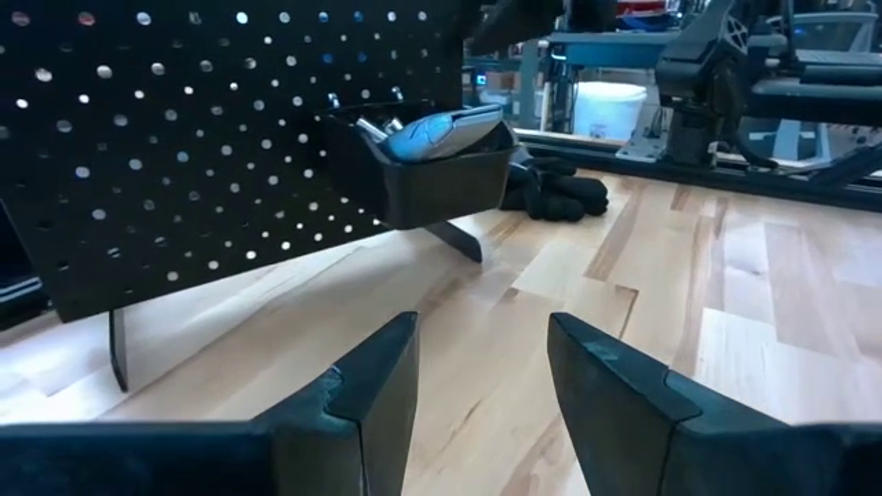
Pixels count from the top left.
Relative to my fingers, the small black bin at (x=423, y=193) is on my left.
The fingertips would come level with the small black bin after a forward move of 136 mm.
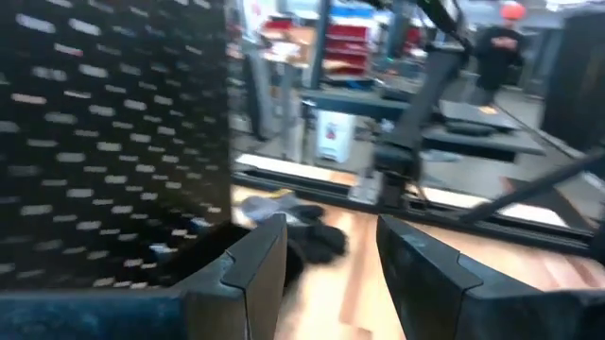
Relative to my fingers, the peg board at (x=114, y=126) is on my left.
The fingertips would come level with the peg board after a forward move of 110 mm.
